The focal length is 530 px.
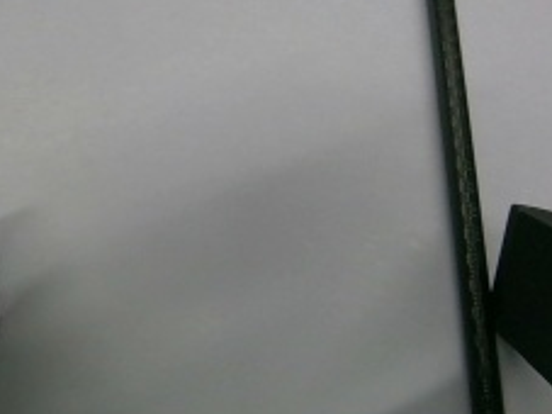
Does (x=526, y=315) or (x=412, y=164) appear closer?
(x=526, y=315)

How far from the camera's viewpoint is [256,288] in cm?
10.4

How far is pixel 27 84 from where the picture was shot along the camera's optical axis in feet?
0.377

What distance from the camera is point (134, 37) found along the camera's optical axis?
0.403 feet

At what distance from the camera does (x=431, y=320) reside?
0.103 meters

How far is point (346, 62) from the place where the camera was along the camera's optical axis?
126 millimetres

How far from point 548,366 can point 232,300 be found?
0.170 feet

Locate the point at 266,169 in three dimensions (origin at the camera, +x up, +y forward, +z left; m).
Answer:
(0.008, 0.113, 0.002)

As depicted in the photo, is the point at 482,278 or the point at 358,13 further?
the point at 358,13

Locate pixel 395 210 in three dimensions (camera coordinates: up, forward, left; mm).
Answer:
(-1, 113, -24)

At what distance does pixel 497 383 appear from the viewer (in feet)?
0.313

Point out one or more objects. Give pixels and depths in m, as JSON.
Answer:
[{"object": "long black stick", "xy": [458, 198], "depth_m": 0.116}]

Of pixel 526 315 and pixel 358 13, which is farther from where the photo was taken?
pixel 358 13

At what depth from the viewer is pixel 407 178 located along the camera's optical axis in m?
0.116

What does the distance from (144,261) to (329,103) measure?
54 millimetres

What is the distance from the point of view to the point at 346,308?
0.345ft

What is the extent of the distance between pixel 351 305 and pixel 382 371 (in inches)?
0.51

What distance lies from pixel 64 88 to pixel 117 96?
1.3 cm
